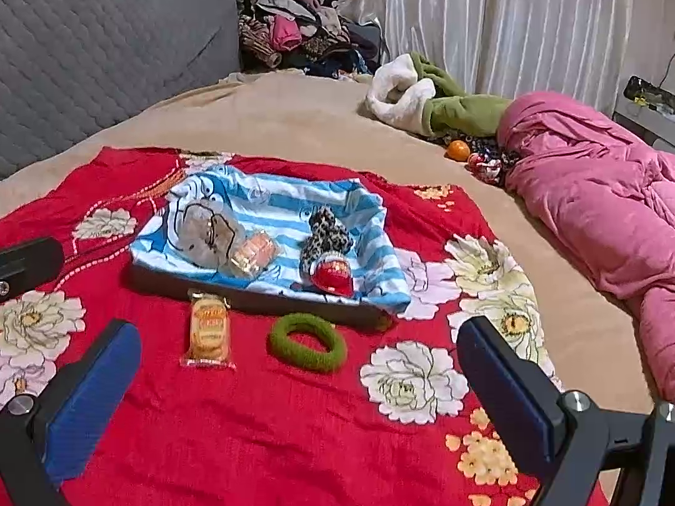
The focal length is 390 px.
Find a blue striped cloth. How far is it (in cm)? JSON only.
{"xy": [286, 192], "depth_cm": 61.2}
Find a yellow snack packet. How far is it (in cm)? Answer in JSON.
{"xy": [210, 329], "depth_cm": 36.7}
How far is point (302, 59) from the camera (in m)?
1.920
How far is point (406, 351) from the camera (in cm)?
38.3
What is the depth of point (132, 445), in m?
0.253
